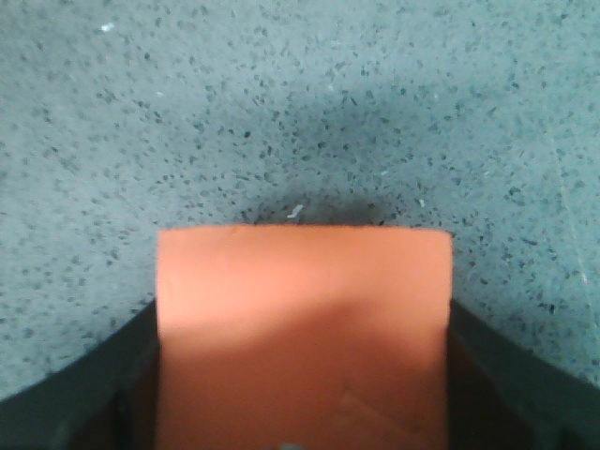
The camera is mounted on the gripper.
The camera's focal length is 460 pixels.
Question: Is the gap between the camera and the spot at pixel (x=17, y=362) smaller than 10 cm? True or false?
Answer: false

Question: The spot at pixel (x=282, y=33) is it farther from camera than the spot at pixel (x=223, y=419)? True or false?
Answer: true

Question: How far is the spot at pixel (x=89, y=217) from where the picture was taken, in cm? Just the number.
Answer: 15.4

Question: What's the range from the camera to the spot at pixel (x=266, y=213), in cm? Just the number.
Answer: 15.7

